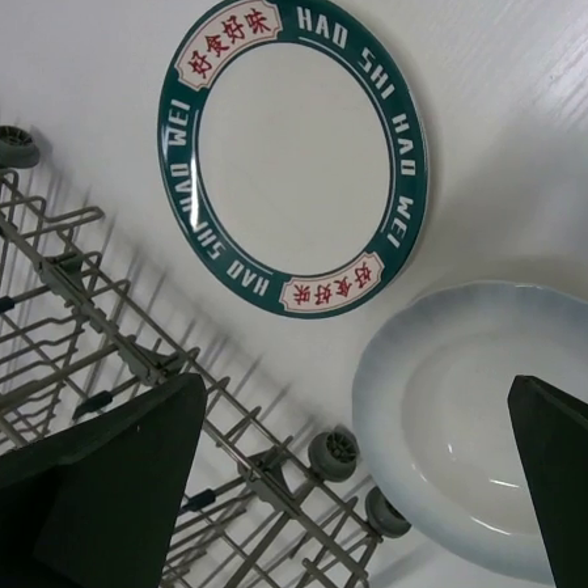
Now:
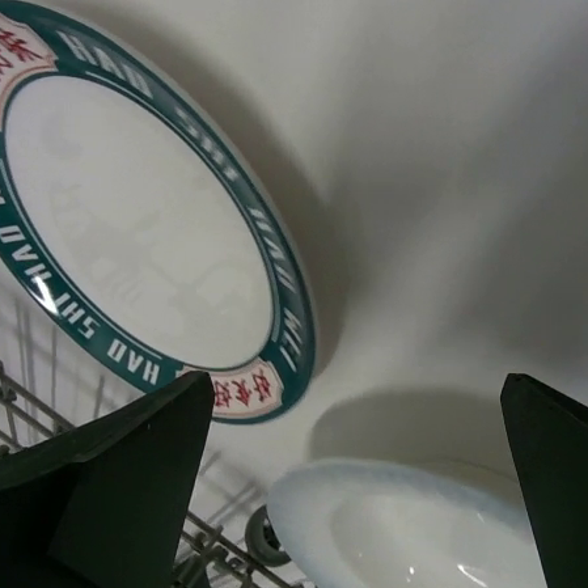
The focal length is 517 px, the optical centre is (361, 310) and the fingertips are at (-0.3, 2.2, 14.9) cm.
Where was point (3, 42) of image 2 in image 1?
[249, 20]
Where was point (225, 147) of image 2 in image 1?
[393, 71]
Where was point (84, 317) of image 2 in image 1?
[214, 242]
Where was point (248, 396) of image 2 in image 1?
[348, 288]
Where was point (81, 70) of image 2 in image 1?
[296, 36]
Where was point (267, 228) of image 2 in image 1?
[406, 127]
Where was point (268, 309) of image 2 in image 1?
[381, 208]
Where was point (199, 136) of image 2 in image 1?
[371, 69]
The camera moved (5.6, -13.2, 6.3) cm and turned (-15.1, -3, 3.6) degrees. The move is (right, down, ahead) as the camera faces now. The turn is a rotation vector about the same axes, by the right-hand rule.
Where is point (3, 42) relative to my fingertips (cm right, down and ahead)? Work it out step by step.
Same point in image 1: (249, 20)
Lens distortion: small
Without the rotation = (249, 20) rotated by (15.1, 3, -3.6) degrees = (230, -181)
Shift in x = 230 - 3 = 227 px
Pixels from centre = 230 - 361 = -131 px
Depth = (focal length · move right - pixels from centre · move ahead) / shift = (517 · 5.6 - (-131) · 6.3) / 227 = (2895.2 - (-825.3)) / 227 = 3720.5 / 227 = 16.4 cm
Right of the camera ≈ -11.5 cm
Down from the camera ≈ -8.6 cm
Offset = (right, down, depth) - fingertips = (-11.5, -8.6, 16.4) - (-0.3, 2.2, 14.9) = (-11.2, -10.8, 1.5) cm
Would closing now pinch that exact spot? no
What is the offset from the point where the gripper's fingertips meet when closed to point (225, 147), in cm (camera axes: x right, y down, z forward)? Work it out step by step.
Same point in image 1: (393, 71)
Lens distortion: small
Without the rotation = (393, 71) rotated by (15.1, 3, -3.6) degrees = (406, -127)
Shift in y = -127 - 147 = -274 px
Pixels from centre = -127 - 310 = -437 px
Depth = (focal length · move down - pixels from centre · move ahead) / shift = (517 · (-13.2) - (-437) · 6.3) / (-274) = (-6824.4 - (-2753.1)) / (-274) = -4071.3 / (-274) = 14.9 cm
Right of the camera = (x - centre x) · depth / focal length = (225 - 361) · 14.9 / 517 = -3.9 cm
Down from the camera = (y - centre y) · depth / focal length = (147 - 310) · 14.9 / 517 = -4.7 cm
Offset = (right, down, depth) - fingertips = (-3.9, -4.7, 14.9) - (-0.3, 2.2, 14.9) = (-3.6, -6.9, 0.0) cm
Would closing now pinch that exact spot? no
